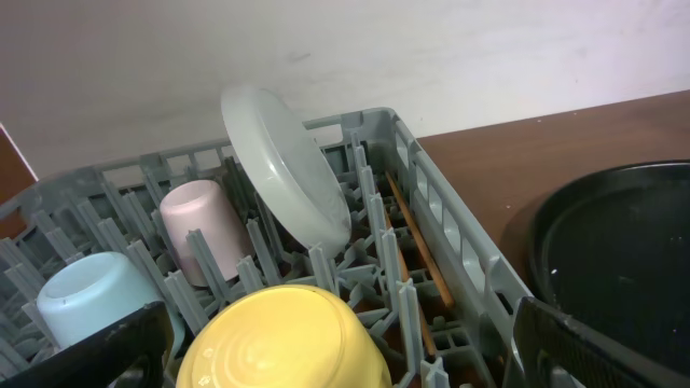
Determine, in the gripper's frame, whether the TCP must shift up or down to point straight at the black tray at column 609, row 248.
In the gripper frame, the vertical direction toward the black tray at column 609, row 248 is down.
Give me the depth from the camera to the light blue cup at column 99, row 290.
Approximately 225 millimeters.
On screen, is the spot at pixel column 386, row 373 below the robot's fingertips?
Yes.
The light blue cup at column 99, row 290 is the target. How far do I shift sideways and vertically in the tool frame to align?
Go 159 millimeters to the left and 83 millimeters down.
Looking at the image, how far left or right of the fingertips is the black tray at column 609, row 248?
Approximately 244 millimeters to the right.
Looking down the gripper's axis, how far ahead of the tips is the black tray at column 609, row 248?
Looks like 195 millimeters.
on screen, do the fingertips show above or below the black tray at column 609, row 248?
In the photo, the fingertips are below the black tray at column 609, row 248.
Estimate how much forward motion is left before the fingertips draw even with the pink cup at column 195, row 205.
196 millimeters along the approach axis.
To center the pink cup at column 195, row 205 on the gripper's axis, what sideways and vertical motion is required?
The sideways and vertical offset from the gripper's axis to the pink cup at column 195, row 205 is 129 millimeters to the left and 69 millimeters down.
